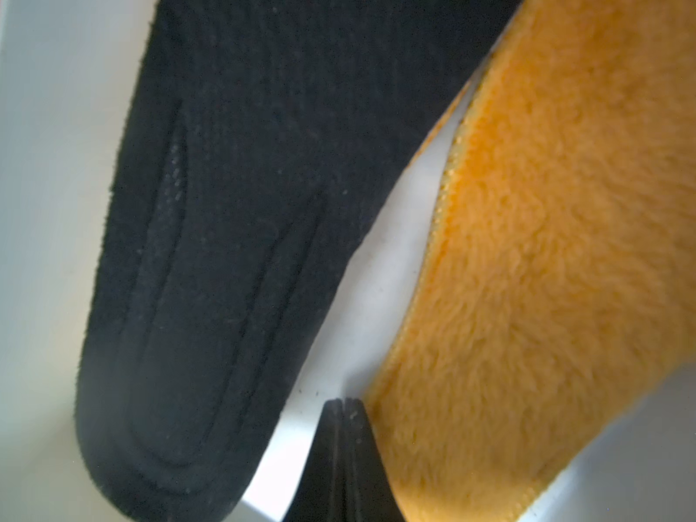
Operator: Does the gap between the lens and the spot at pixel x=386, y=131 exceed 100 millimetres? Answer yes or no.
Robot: No
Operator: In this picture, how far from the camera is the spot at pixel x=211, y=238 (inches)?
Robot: 3.0 inches
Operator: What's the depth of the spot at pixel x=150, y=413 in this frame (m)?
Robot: 0.098 metres
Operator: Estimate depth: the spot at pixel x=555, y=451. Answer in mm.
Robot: 94 millimetres
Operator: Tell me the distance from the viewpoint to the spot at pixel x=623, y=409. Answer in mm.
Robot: 89 millimetres
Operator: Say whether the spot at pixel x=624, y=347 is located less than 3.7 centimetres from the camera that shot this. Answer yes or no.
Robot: No
